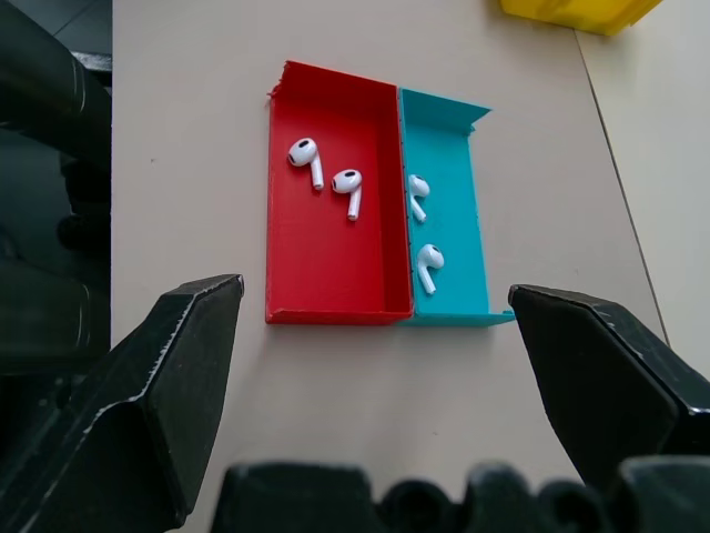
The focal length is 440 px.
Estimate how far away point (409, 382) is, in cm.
24.0
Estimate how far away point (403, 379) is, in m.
0.239
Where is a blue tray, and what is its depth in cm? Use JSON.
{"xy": [437, 124], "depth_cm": 29.9}
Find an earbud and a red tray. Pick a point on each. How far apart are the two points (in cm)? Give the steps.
Earbud: at (304, 150), depth ≈ 24.9 cm
Red tray: at (336, 271), depth ≈ 24.6 cm
Difference across the image ≈ 7.1 cm
Depth difference = 24.9 - 24.6 = 0.3 cm
Straight-line distance = √(difference across the image² + depth difference²) = √(7.1² + 0.3²) = 7.1 cm
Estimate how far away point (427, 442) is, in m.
0.231
